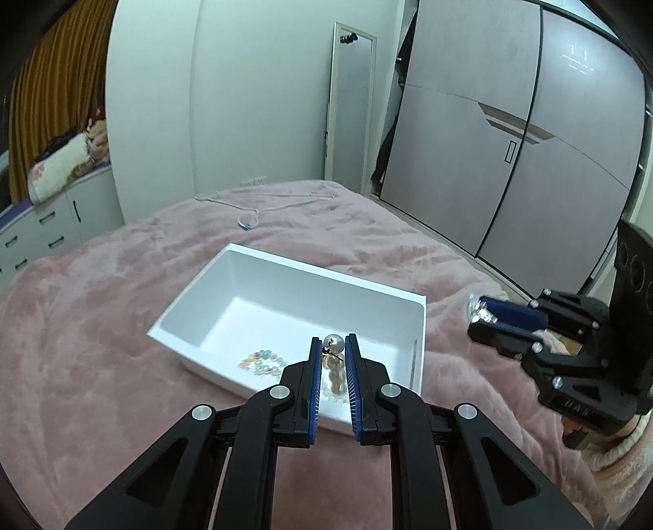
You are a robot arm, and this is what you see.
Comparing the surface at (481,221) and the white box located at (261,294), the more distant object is the surface at (481,221).
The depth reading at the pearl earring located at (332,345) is 12 cm.
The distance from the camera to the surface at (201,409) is 7 cm.
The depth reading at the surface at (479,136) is 111 cm.
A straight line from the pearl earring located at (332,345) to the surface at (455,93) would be 171 cm long.
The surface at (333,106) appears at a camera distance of 123 cm.
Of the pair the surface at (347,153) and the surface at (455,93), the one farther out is the surface at (347,153).
